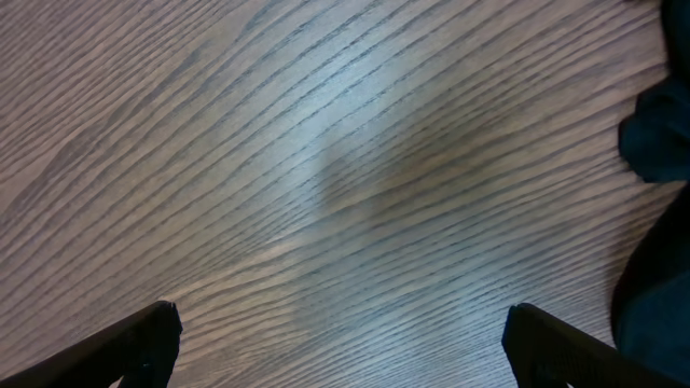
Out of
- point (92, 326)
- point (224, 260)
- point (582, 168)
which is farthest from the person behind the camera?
point (92, 326)

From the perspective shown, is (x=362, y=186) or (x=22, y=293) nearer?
(x=362, y=186)

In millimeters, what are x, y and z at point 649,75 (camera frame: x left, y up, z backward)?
(-156, 59, -176)

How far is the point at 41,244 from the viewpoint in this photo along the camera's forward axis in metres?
0.25

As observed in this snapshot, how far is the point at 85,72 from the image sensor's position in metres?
0.21

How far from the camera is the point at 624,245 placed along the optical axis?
197mm

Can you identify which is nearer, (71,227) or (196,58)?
(196,58)

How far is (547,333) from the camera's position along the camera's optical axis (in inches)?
2.99

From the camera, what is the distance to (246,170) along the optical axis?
0.21 metres

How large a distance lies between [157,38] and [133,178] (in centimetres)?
8.8

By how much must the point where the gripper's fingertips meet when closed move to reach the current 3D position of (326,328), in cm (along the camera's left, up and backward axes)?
(1.0, -5.6, -13.8)

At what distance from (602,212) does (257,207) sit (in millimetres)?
200

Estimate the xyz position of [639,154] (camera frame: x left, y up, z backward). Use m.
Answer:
(-0.156, 0.020, -0.182)

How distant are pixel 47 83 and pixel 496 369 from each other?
338mm

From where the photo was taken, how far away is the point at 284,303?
23.3cm

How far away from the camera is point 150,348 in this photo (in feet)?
0.27

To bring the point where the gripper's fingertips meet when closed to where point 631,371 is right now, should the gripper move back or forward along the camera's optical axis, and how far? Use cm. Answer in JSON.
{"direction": "back", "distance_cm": 3.7}

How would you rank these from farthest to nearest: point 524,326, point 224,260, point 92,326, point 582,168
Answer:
point 92,326
point 224,260
point 582,168
point 524,326

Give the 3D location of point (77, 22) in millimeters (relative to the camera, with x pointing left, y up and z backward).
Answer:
(157, 101, -205)

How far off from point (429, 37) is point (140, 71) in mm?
169

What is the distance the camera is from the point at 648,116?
17.8 cm

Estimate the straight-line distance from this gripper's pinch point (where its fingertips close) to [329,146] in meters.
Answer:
0.13

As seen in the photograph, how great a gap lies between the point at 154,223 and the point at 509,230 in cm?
22.3

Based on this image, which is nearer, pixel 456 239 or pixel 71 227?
pixel 456 239

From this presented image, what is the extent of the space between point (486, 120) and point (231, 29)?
15.1 cm

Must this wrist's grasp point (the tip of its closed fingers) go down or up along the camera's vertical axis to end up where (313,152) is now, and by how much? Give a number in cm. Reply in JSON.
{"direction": "up", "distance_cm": 5.8}

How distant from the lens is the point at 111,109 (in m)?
0.22
